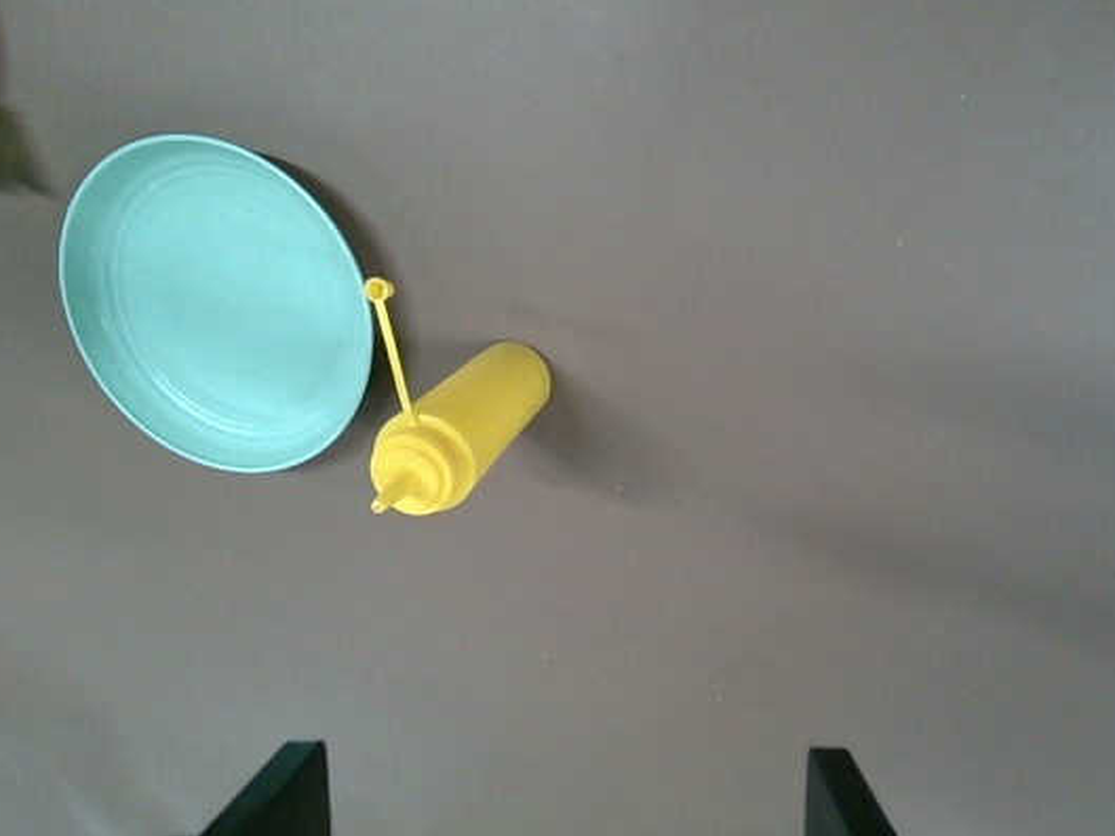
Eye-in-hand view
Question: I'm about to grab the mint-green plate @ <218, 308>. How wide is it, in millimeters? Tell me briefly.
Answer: From the image, the width of the mint-green plate @ <218, 308> is estimated at 214 millimeters.

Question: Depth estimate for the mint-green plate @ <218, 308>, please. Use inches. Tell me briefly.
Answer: The mint-green plate @ <218, 308> lies at roughly 20.7 inches from the camera.

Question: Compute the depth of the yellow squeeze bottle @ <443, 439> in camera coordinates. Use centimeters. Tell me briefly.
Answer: The yellow squeeze bottle @ <443, 439> sits 36.4 centimeters from the camera.

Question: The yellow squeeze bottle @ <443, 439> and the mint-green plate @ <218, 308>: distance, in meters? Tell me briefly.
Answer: The yellow squeeze bottle @ <443, 439> and the mint-green plate @ <218, 308> are 0.261 meters apart.

